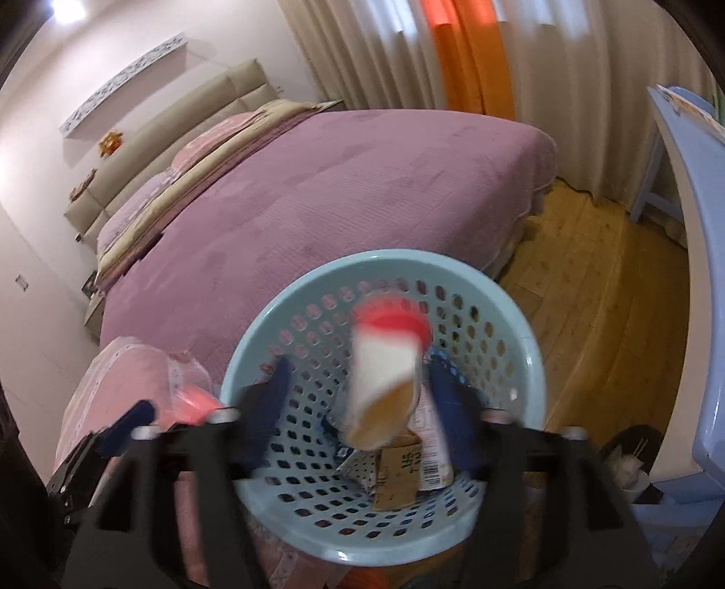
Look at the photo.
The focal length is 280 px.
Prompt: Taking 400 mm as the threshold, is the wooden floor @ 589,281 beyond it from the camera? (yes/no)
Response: Yes

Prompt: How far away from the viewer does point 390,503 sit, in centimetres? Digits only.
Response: 23

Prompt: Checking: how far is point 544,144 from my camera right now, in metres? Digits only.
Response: 0.73

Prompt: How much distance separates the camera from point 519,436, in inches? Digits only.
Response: 3

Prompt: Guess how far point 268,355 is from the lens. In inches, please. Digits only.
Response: 11

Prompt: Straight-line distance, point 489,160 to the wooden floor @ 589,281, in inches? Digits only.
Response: 27

